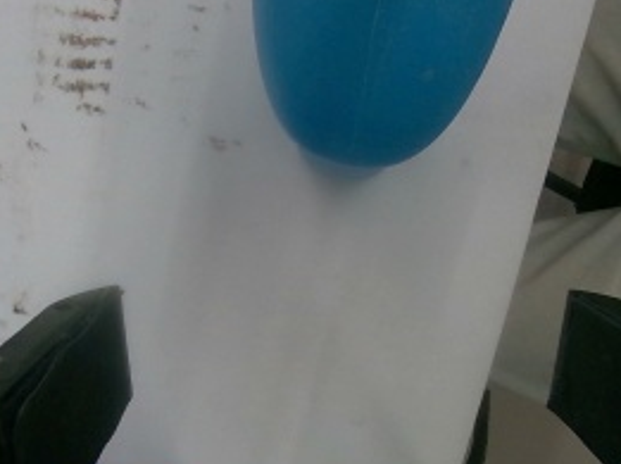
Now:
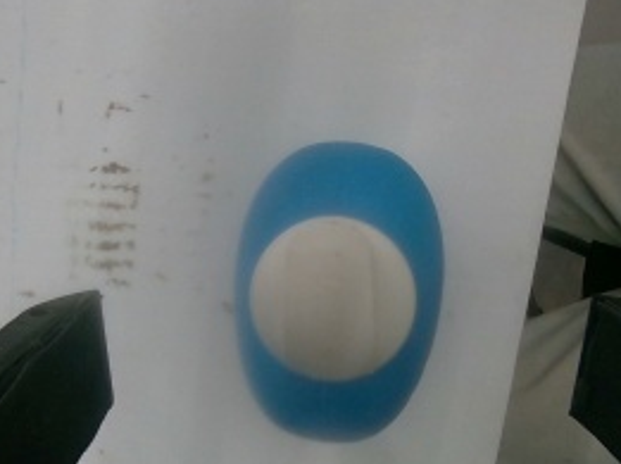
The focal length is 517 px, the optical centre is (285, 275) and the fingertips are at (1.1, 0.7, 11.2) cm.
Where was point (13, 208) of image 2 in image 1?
out of view
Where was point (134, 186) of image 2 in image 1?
out of view
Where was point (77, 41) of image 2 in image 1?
out of view
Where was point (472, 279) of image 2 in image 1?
[496, 125]
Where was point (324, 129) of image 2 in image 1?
out of view
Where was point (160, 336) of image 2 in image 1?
[137, 174]
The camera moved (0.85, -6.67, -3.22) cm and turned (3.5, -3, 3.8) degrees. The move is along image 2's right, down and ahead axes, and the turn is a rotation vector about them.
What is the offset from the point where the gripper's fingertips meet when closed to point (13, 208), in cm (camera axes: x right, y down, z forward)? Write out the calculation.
Match in image 1: out of view, so can't triangulate
Estimated depth ≈ 30.6 cm
Right of the camera ≈ -16.3 cm
Down from the camera ≈ -4.0 cm
From the fingertips = (right, down, depth) − fingertips = (-16.3, -4.0, 30.6) − (1.1, 0.7, 11.2) = (-17.4, -4.7, 19.4) cm
Is that point where the fingertips would close? no
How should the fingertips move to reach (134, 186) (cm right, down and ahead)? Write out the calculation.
Match in image 1: out of view, so can't triangulate
Estimated depth ≈ 29.5 cm
Right of the camera = (x − centre x) × depth ÷ focal length = (134 − 285) × 29.5 ÷ 517 = -8.6 cm
Down from the camera = (y − centre y) × depth ÷ focal length = (186 − 275) × 29.5 ÷ 517 = -5.1 cm
From the fingertips = (right, down, depth) − fingertips = (-8.6, -5.1, 29.5) − (1.1, 0.7, 11.2) = (-9.7, -5.8, 18.3) cm
Is that point where the fingertips would close? no
